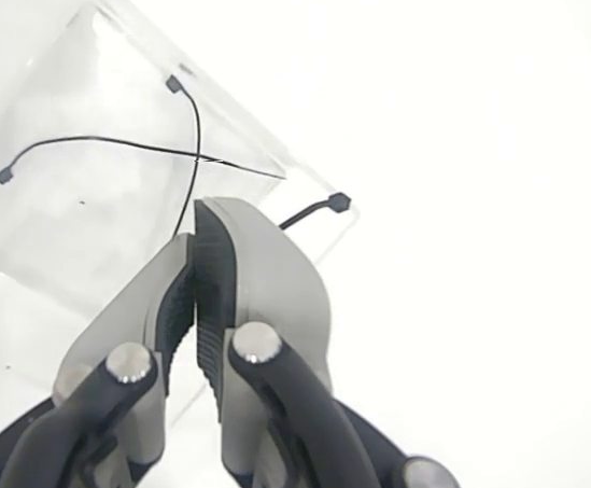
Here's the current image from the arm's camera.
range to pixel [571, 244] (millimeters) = 253
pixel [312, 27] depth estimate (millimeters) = 155
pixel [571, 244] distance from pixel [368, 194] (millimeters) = 115
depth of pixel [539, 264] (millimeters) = 251
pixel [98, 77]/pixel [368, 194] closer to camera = pixel [98, 77]
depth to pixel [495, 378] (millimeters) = 277
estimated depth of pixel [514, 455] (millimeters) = 317
